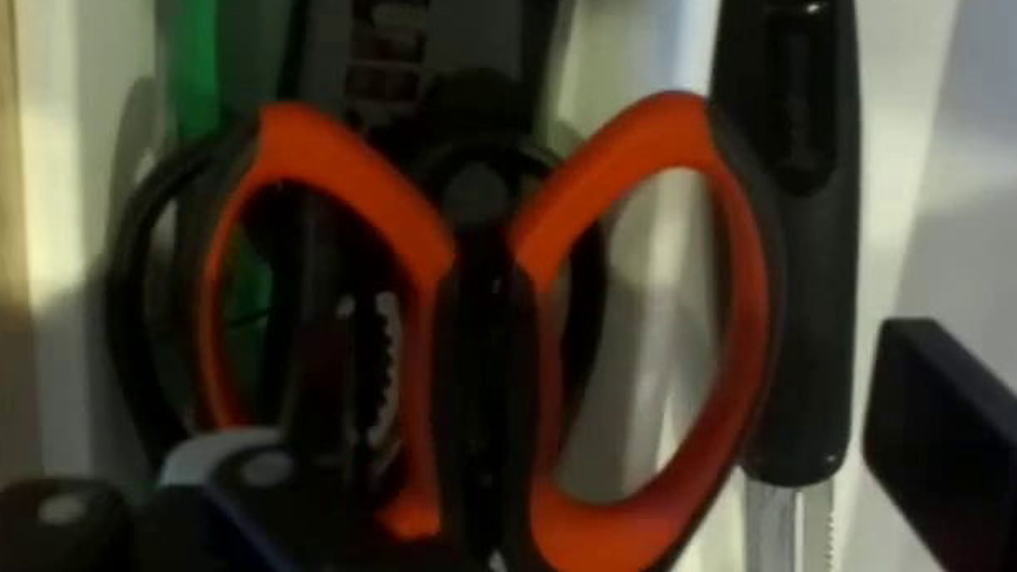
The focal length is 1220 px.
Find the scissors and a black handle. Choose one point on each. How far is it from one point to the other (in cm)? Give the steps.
Scissors: pixel (590, 552), depth ≈ 19.4 cm
Black handle: pixel (789, 22), depth ≈ 21.0 cm
Offset across the image ≈ 9.5 cm
Depth offset = 21.0 - 19.4 = 1.6 cm
Distance = sqrt(offset across the image^2 + depth offset^2) = sqrt(9.5^2 + 1.6^2) = 9.6 cm
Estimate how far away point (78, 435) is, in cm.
19.6
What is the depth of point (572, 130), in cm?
21.8
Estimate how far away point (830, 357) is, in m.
0.23
